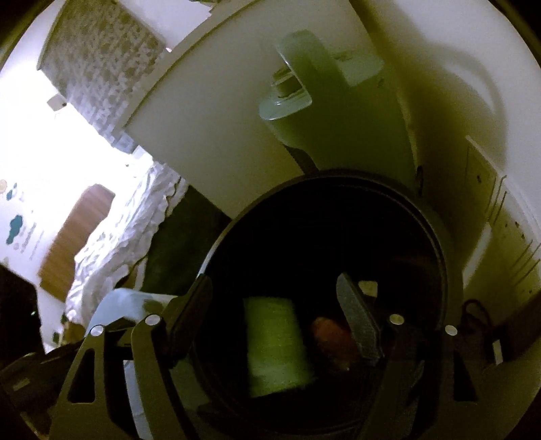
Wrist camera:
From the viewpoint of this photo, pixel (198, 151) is 46 centimeters away.
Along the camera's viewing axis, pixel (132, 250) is 63 centimeters out.
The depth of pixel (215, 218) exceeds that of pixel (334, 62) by 78 centimeters.
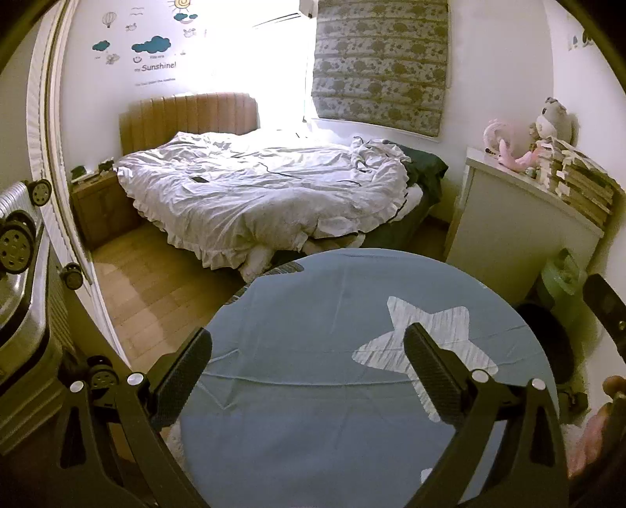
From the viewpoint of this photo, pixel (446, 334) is 31 centimeters away.
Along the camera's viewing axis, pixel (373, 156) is 143 centimeters out.
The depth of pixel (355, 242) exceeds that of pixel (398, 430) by 55 centimeters.
